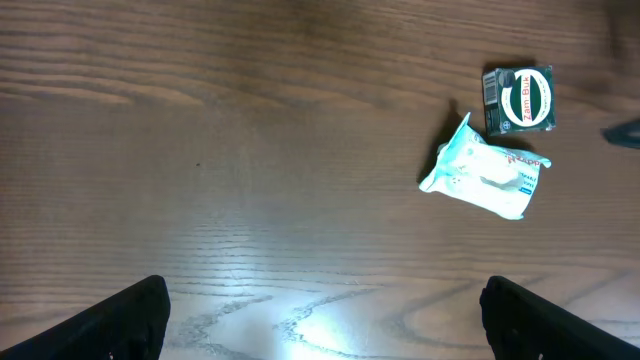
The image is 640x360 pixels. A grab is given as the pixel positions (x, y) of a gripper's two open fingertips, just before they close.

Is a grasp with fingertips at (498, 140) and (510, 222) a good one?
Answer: Yes

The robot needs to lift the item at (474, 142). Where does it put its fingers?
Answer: [[465, 208], [488, 140]]

